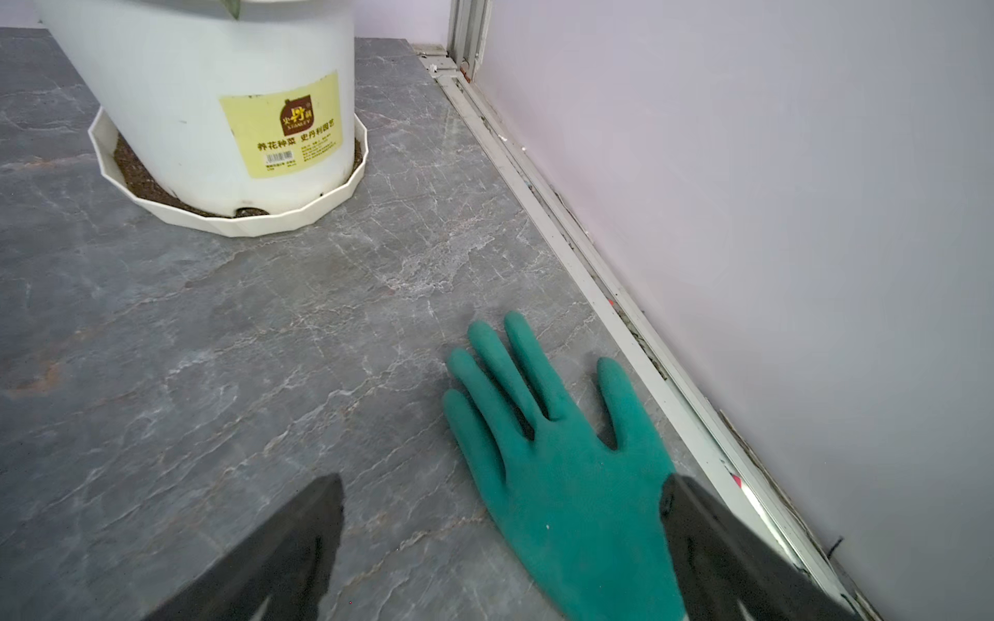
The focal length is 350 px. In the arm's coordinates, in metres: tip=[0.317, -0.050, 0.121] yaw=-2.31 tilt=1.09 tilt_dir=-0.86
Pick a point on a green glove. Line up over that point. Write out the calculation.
Green glove: pixel (571, 494)
Going straight down, the gripper lands at: (448, 532)
Offset right in the picture ≈ 0.061 m
Offset up in the picture ≈ 0.016 m
Picture right, in the arm's axes = (cos(yaw), sin(yaw)) = (cos(-2.31), sin(-2.31)) = (-0.674, -0.739)
Picture up, in the arm's axes = (-sin(yaw), cos(yaw)) = (0.739, -0.674)
Move = offset right × picture right + offset up × picture up = 0.061 × (-0.674, -0.739) + 0.016 × (0.739, -0.674) = (-0.029, -0.056) m
Goal = tip + move = (0.317, -0.050) + (-0.029, -0.056) = (0.288, -0.106) m
Length of the move = √((-0.029)² + (-0.056)²) = 0.063 m
Lined up before the move (within 0.02 m)? 0.063 ≥ 0.02, so no
